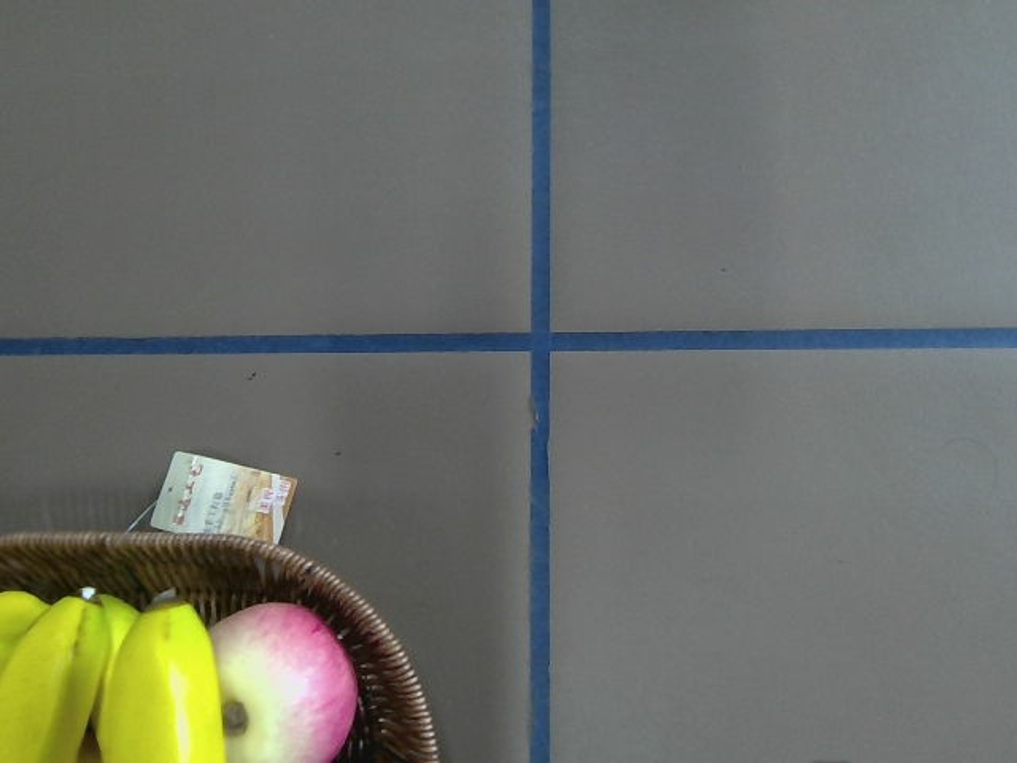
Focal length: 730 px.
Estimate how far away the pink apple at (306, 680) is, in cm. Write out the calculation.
Actual span ≈ 5.8 cm
Endpoints: (223, 692), (354, 674)
Span in the image = √((354 - 223)² + (692 - 674)²) = 132 px
Depth = focal length × actual span / span in the image = 730 × 5.8 / 132 = 32.1 cm
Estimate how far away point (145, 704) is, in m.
0.284
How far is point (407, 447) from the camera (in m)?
0.398
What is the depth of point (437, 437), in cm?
39.7
